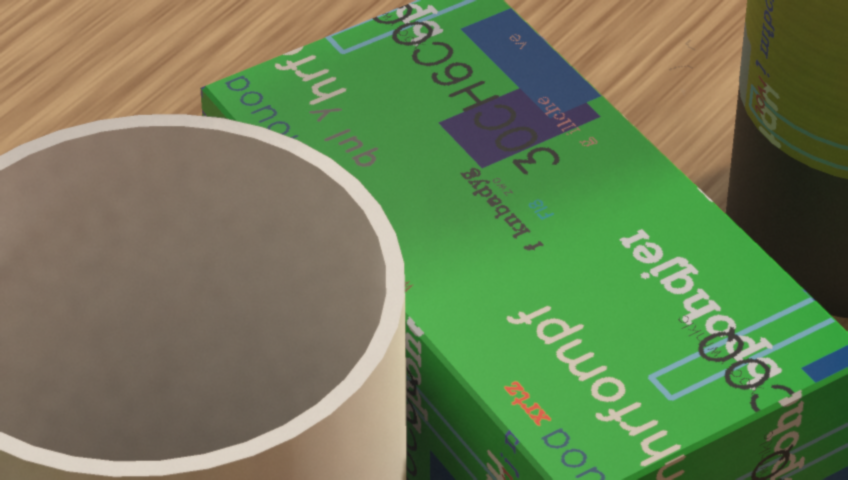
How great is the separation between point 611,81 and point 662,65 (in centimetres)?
1.4

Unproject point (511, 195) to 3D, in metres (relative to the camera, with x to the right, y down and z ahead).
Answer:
(0.016, -0.008, 0.518)

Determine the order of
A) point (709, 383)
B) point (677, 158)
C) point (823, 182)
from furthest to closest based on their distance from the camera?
point (677, 158) > point (823, 182) > point (709, 383)

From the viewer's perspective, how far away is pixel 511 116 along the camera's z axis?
1.750 feet

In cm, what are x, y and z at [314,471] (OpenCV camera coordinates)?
(-1.7, 3.7, 44.2)

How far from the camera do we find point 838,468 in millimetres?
505

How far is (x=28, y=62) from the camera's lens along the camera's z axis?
66.4 centimetres

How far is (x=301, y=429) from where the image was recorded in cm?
43.4

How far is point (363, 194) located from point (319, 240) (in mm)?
21

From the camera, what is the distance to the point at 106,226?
0.498 meters

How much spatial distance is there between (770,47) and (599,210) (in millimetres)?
75

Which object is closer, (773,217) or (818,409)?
(818,409)

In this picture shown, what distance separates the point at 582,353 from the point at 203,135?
0.076m

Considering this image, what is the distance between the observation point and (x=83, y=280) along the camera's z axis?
1.658 feet

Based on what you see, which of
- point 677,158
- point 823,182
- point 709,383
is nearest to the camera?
point 709,383

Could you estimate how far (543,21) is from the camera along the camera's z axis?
2.214 ft

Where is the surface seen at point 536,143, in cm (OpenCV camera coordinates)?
(2.1, -1.8, 52.8)

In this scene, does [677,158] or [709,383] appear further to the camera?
[677,158]

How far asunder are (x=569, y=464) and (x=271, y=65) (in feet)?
0.381

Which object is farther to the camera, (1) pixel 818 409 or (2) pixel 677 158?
(2) pixel 677 158

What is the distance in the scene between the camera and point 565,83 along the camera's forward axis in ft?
1.772

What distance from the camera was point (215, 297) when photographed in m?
0.513
